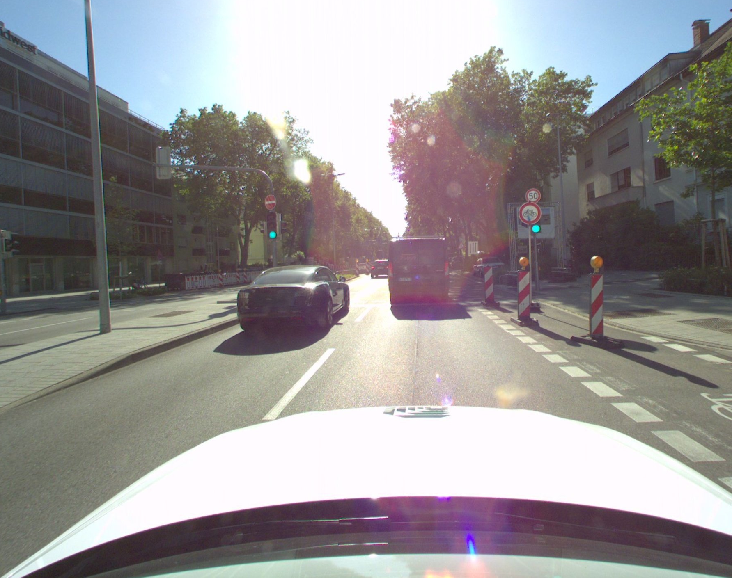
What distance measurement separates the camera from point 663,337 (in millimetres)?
6537

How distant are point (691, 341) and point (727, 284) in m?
6.35

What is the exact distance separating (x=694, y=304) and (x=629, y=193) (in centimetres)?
2054

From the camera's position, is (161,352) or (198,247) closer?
(161,352)

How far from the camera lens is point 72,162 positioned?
34.9m

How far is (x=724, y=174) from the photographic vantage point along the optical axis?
1100cm

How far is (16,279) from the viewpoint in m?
31.0

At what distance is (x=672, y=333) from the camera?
6.77m

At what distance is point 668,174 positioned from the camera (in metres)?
23.3

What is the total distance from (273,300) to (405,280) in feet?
18.3

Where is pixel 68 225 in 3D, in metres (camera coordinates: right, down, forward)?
(-23.19, -5.12, 34.24)

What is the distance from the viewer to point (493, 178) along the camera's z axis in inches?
1177

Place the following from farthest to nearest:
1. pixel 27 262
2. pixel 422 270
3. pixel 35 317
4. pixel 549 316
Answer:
pixel 27 262
pixel 35 317
pixel 422 270
pixel 549 316

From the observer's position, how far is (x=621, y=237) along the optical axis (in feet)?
70.2

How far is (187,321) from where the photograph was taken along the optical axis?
32.8 ft

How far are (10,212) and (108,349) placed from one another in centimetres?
3057

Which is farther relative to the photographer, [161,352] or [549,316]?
[549,316]

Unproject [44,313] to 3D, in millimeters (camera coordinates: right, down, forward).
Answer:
(-12754, 865, 17828)

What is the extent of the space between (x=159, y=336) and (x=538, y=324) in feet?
24.9

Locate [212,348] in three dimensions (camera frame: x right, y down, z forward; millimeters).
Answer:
(-2662, 1017, 7575)

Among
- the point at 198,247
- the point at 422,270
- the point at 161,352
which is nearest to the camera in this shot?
the point at 161,352

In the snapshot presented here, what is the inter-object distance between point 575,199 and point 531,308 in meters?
41.6

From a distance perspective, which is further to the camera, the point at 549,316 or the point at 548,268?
the point at 548,268
